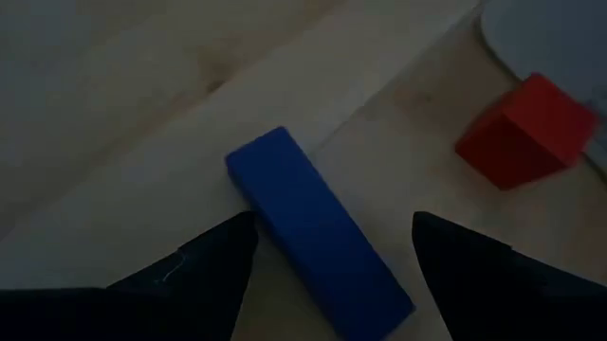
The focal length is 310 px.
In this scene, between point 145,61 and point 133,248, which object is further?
point 145,61

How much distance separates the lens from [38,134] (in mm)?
105

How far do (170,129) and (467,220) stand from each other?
119 millimetres

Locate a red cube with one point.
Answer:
[527,133]

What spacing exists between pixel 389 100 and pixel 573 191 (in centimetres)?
9.0

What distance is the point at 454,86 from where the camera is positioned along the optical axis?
143mm

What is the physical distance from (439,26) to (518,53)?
4.2 centimetres

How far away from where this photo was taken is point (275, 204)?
97mm

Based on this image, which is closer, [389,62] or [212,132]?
[212,132]

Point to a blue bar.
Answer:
(319,236)

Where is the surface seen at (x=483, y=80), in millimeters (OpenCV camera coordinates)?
(85, -44, 147)

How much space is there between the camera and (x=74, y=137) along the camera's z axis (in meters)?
0.107

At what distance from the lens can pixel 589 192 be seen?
0.135m

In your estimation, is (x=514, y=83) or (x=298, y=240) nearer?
(x=298, y=240)

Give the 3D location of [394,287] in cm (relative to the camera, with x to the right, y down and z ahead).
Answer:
(2.7, 3.6, 9.4)

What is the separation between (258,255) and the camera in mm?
105

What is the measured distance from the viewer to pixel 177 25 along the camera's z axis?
0.130m

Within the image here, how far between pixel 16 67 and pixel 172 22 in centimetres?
5.8

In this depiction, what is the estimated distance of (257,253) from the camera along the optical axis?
0.346 ft
